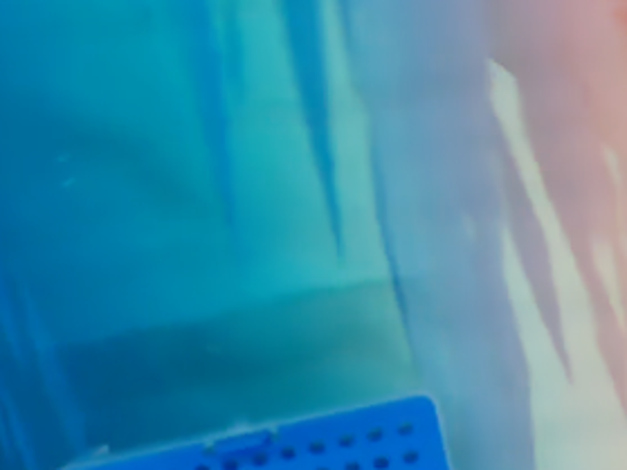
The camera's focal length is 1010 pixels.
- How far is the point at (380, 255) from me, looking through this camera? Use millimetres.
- 339 mm
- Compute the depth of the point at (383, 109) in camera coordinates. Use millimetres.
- 339 mm
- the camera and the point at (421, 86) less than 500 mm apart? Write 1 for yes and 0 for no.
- 1
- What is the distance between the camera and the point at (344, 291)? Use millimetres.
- 340 mm
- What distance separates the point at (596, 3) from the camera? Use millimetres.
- 336 mm
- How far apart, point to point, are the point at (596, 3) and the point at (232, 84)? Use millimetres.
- 121 mm
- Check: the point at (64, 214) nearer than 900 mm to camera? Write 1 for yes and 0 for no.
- 1
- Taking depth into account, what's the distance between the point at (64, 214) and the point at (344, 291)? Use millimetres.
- 98 mm
